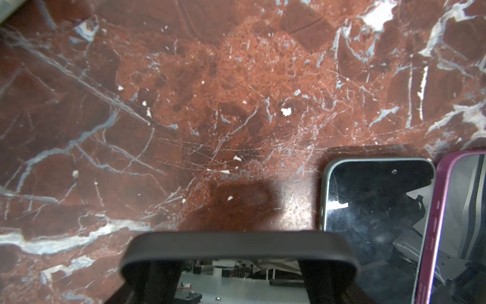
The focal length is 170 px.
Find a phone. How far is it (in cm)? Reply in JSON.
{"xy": [377, 192], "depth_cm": 11.0}
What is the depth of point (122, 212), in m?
0.112
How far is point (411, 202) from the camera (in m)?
0.112
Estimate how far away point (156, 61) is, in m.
0.101
